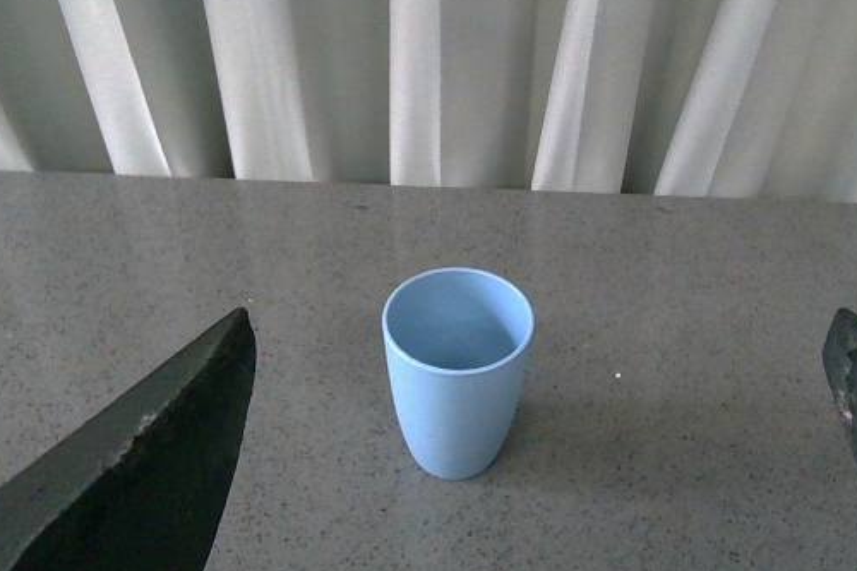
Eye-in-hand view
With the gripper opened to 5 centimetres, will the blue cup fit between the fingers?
Nope.

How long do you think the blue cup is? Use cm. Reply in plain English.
I make the blue cup about 11.9 centimetres.

